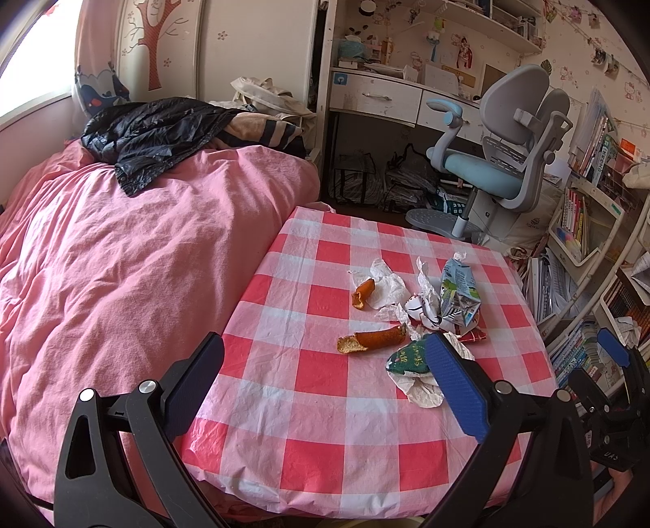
Input: Say the depth of the point at (278, 418). Report lengths in cm.
Output: about 20.9 cm
Input: Would the point at (280, 447) be farther from the viewpoint than the point at (237, 137)?
Output: no
Input: what is distance of the point at (524, 337) to the camera
Report lengths in cm.
Output: about 30.4 cm
Input: Camera-to-point at (236, 360) range? Report lengths in cm.
Output: about 25.1 cm
Input: Is the point at (431, 140) nearer to the camera than the point at (312, 265), or the other way round?
Output: the point at (312, 265)
